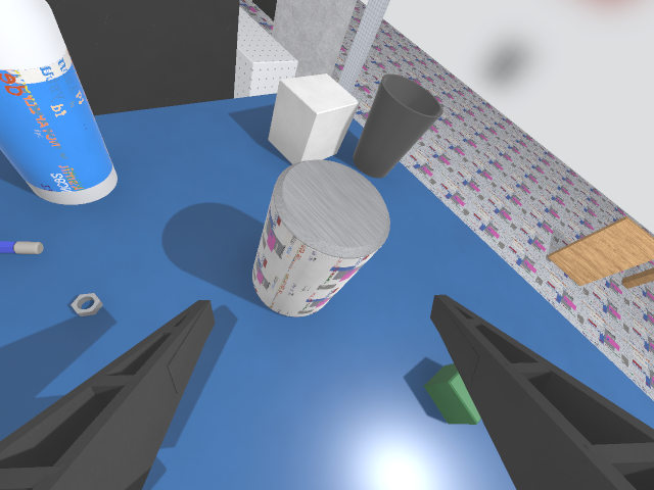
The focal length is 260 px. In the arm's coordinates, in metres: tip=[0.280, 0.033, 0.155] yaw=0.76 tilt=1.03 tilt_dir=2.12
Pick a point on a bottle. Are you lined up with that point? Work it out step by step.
Bottle: at (47, 110)
Going straight down, the gripper lands at: (276, 356)
Error right in the image ~ -0.157 m
Error up in the image ~ 0.116 m
Image right, in the arm's axes = (cos(yaw), sin(yaw)) = (cos(0.76), sin(0.76)) = (0.725, 0.689)
Image up, in the arm's axes = (-sin(yaw), cos(yaw)) = (-0.689, 0.725)
Move = error right * image right + error up * image up = -0.157 * (0.725, 0.689) + 0.116 * (-0.689, 0.725) = (-0.194, -0.024) m
Goal = tip + move = (0.280, 0.033) + (-0.194, -0.024) = (0.086, 0.009) m
Length of the move = sqrt((-0.194)**2 + (-0.024)**2) = 0.195 m
Lined up (within 0.02 m)? 0.195 >= 0.02, so no
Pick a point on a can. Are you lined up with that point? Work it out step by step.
Can: at (317, 235)
Going straight down, the gripper lands at: (276, 356)
Error right in the image ~ -0.003 m
Error up in the image ~ 0.039 m
Image right, in the arm's axes = (cos(yaw), sin(yaw)) = (cos(0.76), sin(0.76)) = (0.725, 0.689)
Image up, in the arm's axes = (-sin(yaw), cos(yaw)) = (-0.689, 0.725)
Move = error right * image right + error up * image up = -0.003 * (0.725, 0.689) + 0.039 * (-0.689, 0.725) = (-0.029, 0.026) m
Goal = tip + move = (0.280, 0.033) + (-0.029, 0.026) = (0.251, 0.059) m
Length of the move = sqrt((-0.029)**2 + 0.026**2) = 0.039 m
Lined up (within 0.02 m)? 0.039 >= 0.02, so no
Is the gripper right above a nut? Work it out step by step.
Nut: at (82, 300)
Going straight down, the gripper lands at: (276, 356)
Error right in the image ~ -0.132 m
Error up in the image ~ 0.031 m
Image right, in the arm's axes = (cos(yaw), sin(yaw)) = (cos(0.76), sin(0.76)) = (0.725, 0.689)
Image up, in the arm's axes = (-sin(yaw), cos(yaw)) = (-0.689, 0.725)
Move = error right * image right + error up * image up = -0.132 * (0.725, 0.689) + 0.031 * (-0.689, 0.725) = (-0.117, -0.068) m
Goal = tip + move = (0.280, 0.033) + (-0.117, -0.068) = (0.163, -0.035) m
Length of the move = sqrt((-0.117)**2 + (-0.068)**2) = 0.135 m
Lined up (within 0.02 m)? 0.135 >= 0.02, so no
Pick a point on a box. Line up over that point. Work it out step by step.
Box: at (311, 117)
Going straight down, the gripper lands at: (276, 356)
Error right in the image ~ 0.007 m
Error up in the image ~ 0.215 m
Image right, in the arm's axes = (cos(yaw), sin(yaw)) = (cos(0.76), sin(0.76)) = (0.725, 0.689)
Image up, in the arm's axes = (-sin(yaw), cos(yaw)) = (-0.689, 0.725)
Move = error right * image right + error up * image up = 0.007 * (0.725, 0.689) + 0.215 * (-0.689, 0.725) = (-0.143, 0.161) m
Goal = tip + move = (0.280, 0.033) + (-0.143, 0.161) = (0.137, 0.194) m
Length of the move = sqrt((-0.143)**2 + 0.161**2) = 0.215 m
Lined up to begin with (within 0.02 m)? 0.215 >= 0.02, so no
